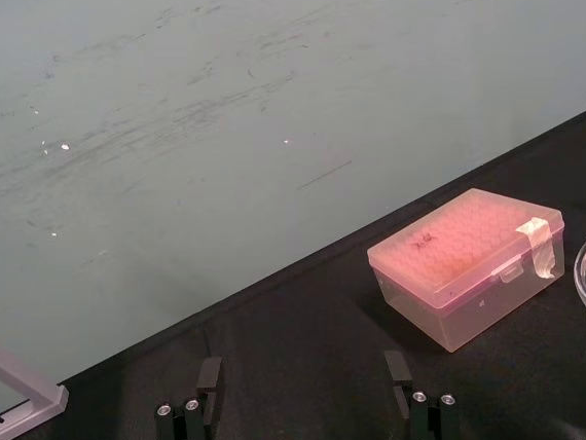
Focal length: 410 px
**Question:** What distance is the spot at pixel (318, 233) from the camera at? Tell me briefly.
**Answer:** That's 735 mm.

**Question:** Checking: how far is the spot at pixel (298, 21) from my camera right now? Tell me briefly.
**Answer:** About 610 mm.

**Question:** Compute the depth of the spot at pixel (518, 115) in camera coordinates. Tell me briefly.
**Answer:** It's about 780 mm away.

